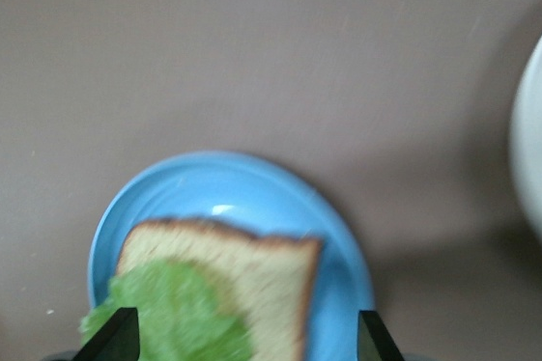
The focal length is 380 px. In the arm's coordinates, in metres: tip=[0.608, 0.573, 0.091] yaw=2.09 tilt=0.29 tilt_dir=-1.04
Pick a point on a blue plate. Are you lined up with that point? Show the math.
Blue plate: pixel (241, 190)
Going straight down, the gripper lands at: (290, 267)
Error right in the image ~ -0.036 m
Error up in the image ~ 0.045 m
Image right, in the arm's axes = (cos(yaw), sin(yaw)) = (cos(2.09), sin(2.09)) = (-0.496, 0.868)
Image up, in the arm's axes = (-sin(yaw), cos(yaw)) = (-0.868, -0.496)
Move = error right * image right + error up * image up = -0.036 * (-0.496, 0.868) + 0.045 * (-0.868, -0.496) = (-0.021, -0.054) m
New position = tip + move = (0.608, 0.573) + (-0.021, -0.054) = (0.587, 0.519) m
Distance to move = sqrt((-0.021)**2 + (-0.054)**2) = 0.058 m
Lined up (within 0.02 m)? 0.058 >= 0.02, so no
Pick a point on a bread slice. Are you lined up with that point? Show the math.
Bread slice: pixel (271, 270)
Going straight down, the gripper lands at: (290, 267)
Error right in the image ~ -0.013 m
Error up in the image ~ -0.003 m
Image right, in the arm's axes = (cos(yaw), sin(yaw)) = (cos(2.09), sin(2.09)) = (-0.496, 0.868)
Image up, in the arm's axes = (-sin(yaw), cos(yaw)) = (-0.868, -0.496)
Move = error right * image right + error up * image up = -0.013 * (-0.496, 0.868) + (-0.003) * (-0.868, -0.496) = (0.009, -0.010) m
New position = tip + move = (0.608, 0.573) + (0.009, -0.010) = (0.617, 0.563) m
Distance to move = sqrt(0.009**2 + (-0.010)**2) = 0.013 m
Lined up (within 0.02 m)? 0.013 < 0.02, so yes
